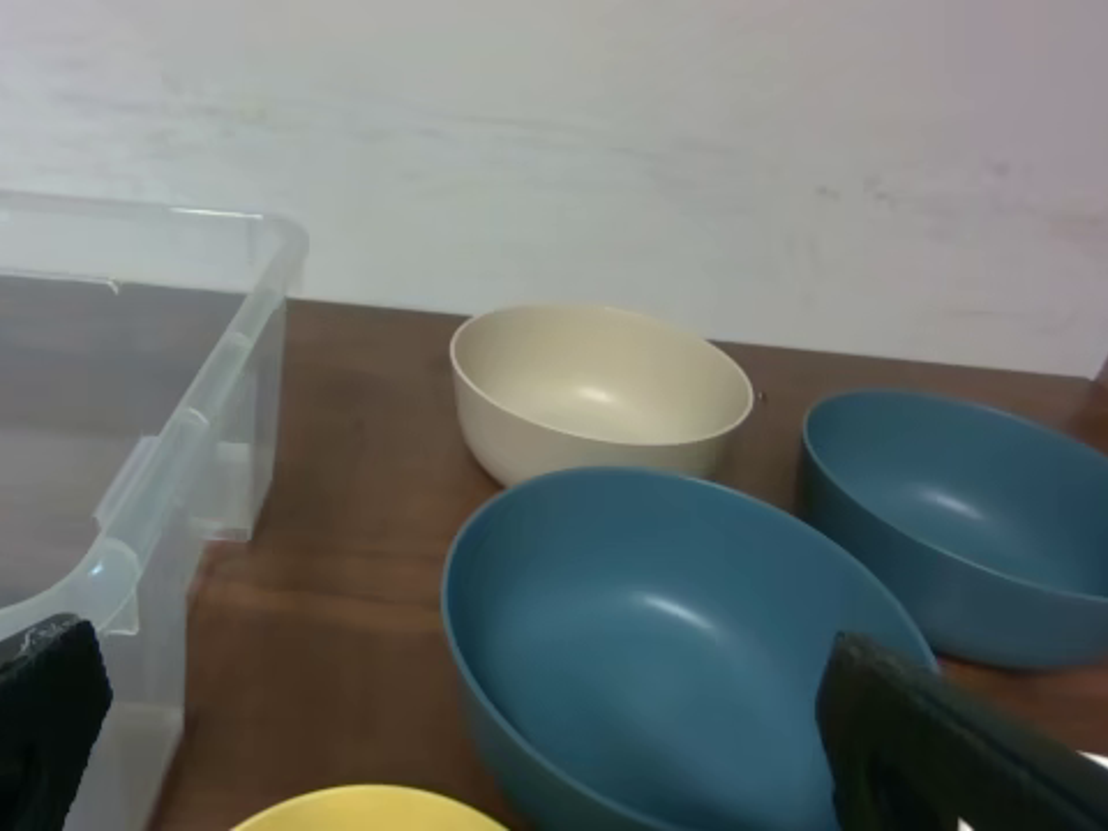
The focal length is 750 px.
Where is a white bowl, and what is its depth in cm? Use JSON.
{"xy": [592, 388], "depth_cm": 48.9}
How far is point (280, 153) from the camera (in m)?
0.538
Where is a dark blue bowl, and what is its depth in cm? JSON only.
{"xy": [1028, 545], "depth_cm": 39.7}
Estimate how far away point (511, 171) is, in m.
0.535
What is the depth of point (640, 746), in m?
0.283
